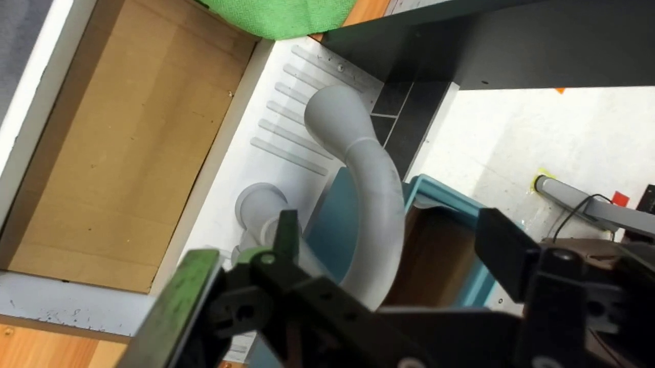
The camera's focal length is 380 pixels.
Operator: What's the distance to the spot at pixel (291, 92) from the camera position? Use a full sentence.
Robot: Relative to the camera, the spot at pixel (291, 92) sits at a depth of 0.348 meters.
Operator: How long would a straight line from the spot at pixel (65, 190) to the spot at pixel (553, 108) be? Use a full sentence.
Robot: The real-world distance between the spot at pixel (65, 190) and the spot at pixel (553, 108) is approximately 1.362 meters.
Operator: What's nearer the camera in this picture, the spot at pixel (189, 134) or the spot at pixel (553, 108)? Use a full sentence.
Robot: Between the spot at pixel (189, 134) and the spot at pixel (553, 108), the lens is nearest to the spot at pixel (189, 134).
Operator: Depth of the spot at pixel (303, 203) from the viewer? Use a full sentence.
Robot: The spot at pixel (303, 203) appears at a camera distance of 0.379 meters.
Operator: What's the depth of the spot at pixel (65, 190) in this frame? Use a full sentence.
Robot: From where the picture was taken, the spot at pixel (65, 190) is about 0.377 meters away.
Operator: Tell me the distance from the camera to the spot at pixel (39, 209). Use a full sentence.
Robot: From the lens, the spot at pixel (39, 209) is about 0.372 meters away.
